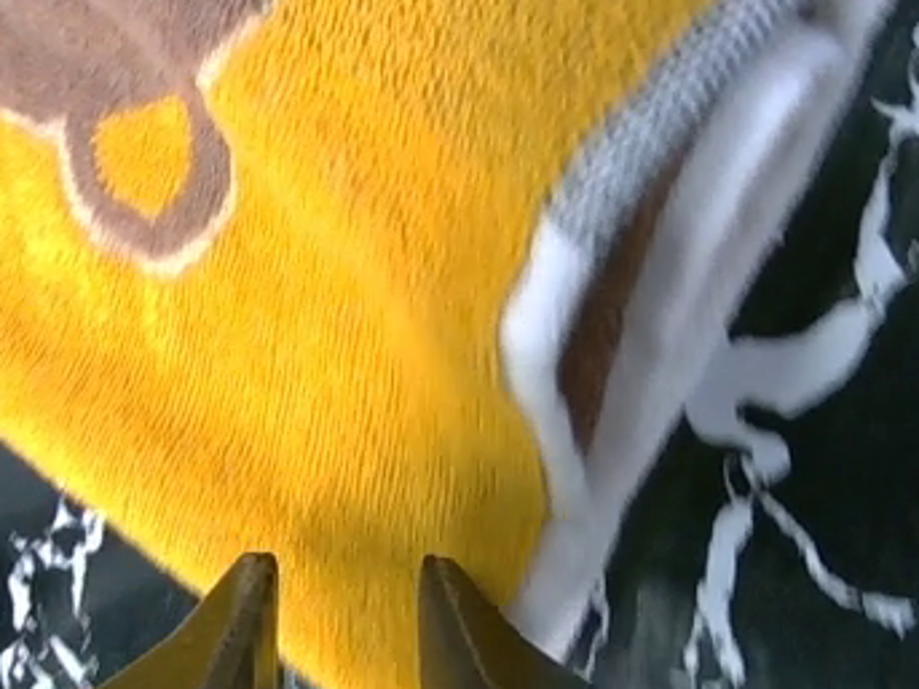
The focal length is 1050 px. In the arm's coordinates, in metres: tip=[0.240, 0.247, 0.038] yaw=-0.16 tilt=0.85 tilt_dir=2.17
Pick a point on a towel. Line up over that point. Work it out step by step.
Towel: pixel (137, 113)
Going straight down, the gripper lands at: (380, 564)
Offset right in the image ≈ -0.044 m
Offset up in the image ≈ 0.064 m
Image right, in the arm's axes = (cos(yaw), sin(yaw)) = (cos(-0.16), sin(-0.16)) = (0.987, -0.159)
Image up, in the arm's axes = (-sin(yaw), cos(yaw)) = (0.159, 0.987)
Move = offset right · image right + offset up · image up = -0.044 · (0.987, -0.159) + 0.064 · (0.159, 0.987) = (-0.033, 0.070) m
Goal = tip + move = (0.240, 0.247) + (-0.033, 0.070) = (0.207, 0.317) m
Distance to move = √((-0.033)² + 0.070²) = 0.077 m
Lined up already (within 0.02 m)? 0.077 ≥ 0.02, so no
